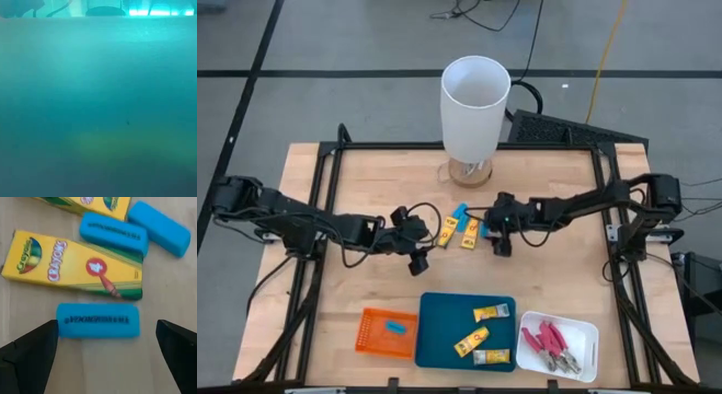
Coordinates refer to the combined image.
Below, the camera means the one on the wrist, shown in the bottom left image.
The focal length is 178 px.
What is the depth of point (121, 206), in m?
0.146
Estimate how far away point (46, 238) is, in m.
0.129
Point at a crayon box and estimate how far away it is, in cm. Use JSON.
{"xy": [72, 264], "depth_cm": 12.5}
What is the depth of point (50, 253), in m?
0.126
